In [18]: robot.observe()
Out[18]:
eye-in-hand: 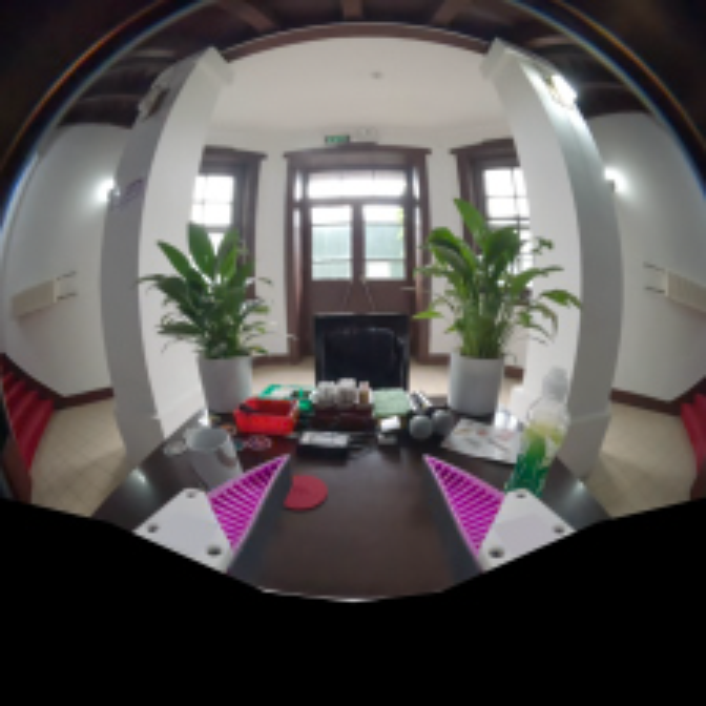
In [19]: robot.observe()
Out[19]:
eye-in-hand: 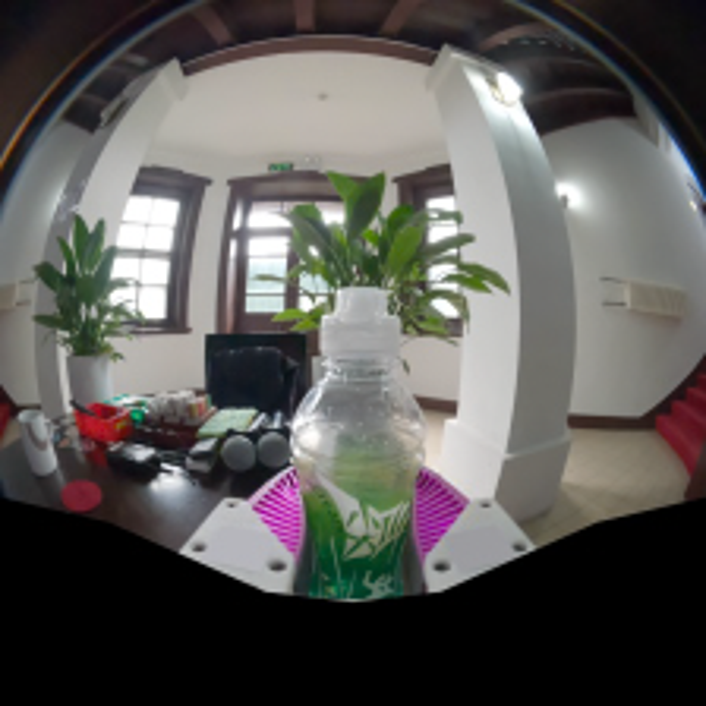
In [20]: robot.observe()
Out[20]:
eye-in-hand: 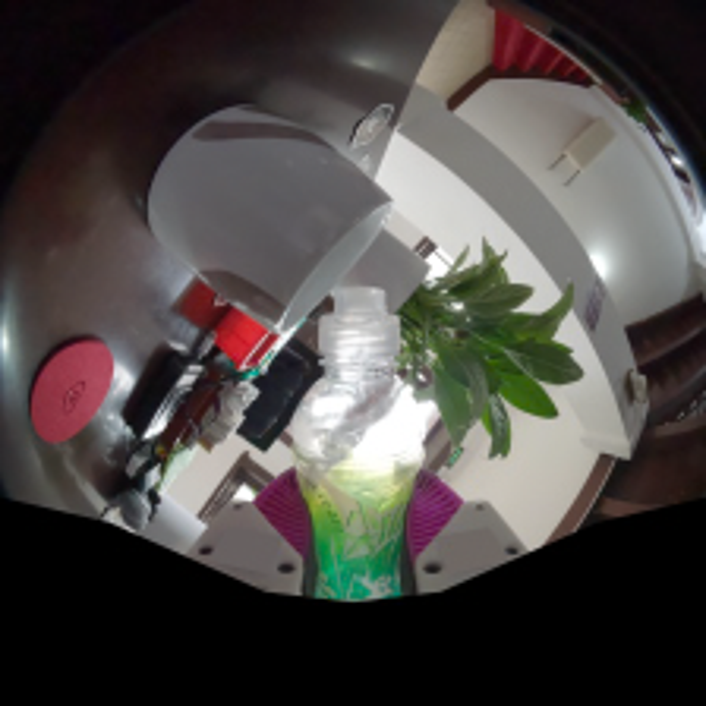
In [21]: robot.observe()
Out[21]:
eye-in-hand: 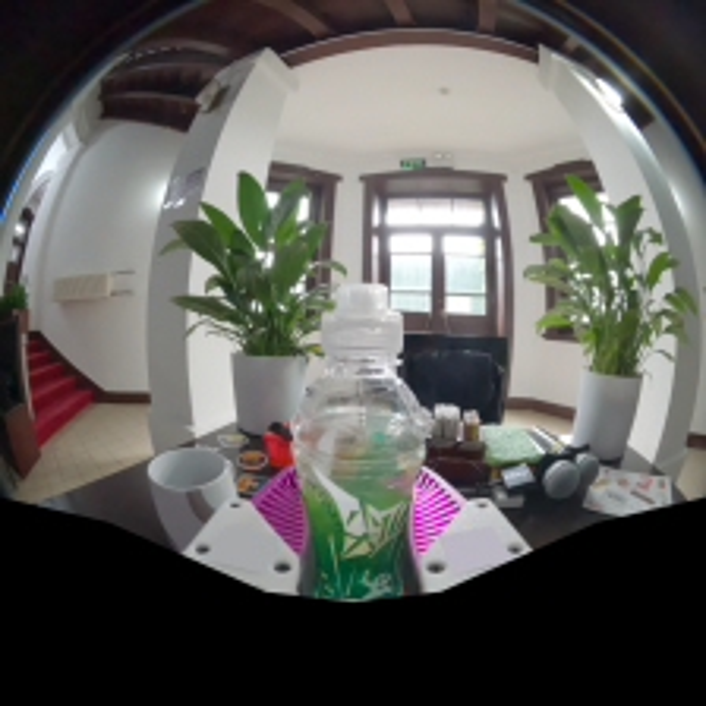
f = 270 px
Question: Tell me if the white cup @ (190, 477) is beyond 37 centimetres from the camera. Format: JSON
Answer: {"value": false}

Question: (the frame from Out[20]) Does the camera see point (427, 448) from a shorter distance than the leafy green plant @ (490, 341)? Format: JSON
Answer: {"value": false}

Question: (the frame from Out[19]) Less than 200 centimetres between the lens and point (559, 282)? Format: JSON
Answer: {"value": true}

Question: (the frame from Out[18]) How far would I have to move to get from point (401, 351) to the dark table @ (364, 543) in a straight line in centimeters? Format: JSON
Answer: {"value_cm": 91.1}

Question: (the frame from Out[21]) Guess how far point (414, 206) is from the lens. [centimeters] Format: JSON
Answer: {"value_cm": 336.9}

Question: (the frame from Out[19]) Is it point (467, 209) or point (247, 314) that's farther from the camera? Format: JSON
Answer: {"value": "point (247, 314)"}

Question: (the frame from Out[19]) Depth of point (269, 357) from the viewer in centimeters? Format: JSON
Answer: {"value_cm": 91.6}

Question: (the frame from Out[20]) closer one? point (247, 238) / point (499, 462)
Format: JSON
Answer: {"value": "point (247, 238)"}

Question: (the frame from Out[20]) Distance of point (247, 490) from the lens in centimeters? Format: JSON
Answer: {"value_cm": 279.5}

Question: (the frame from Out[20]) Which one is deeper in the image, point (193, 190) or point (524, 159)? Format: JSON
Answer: {"value": "point (524, 159)"}

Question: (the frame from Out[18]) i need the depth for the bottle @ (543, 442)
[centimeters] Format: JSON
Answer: {"value_cm": 28.2}

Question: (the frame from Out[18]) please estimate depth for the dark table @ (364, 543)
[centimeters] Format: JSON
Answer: {"value_cm": 31.0}

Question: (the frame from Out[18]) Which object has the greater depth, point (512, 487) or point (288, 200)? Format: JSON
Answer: {"value": "point (288, 200)"}

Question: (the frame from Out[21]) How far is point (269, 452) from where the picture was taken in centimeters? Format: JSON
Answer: {"value_cm": 37.8}

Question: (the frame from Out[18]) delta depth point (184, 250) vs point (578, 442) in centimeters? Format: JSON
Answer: {"value_cm": 24.1}

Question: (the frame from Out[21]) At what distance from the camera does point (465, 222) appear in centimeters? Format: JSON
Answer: {"value_cm": 320.3}

